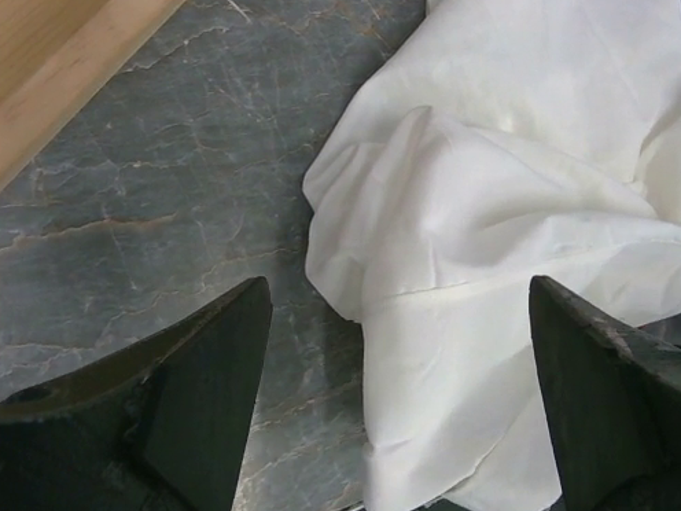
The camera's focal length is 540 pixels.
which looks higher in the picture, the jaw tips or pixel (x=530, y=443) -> The jaw tips.
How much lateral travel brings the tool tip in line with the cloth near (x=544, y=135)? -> 3.8 inches right.
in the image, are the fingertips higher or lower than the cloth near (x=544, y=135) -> Lower.
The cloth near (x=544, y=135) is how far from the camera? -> 14.2 inches.
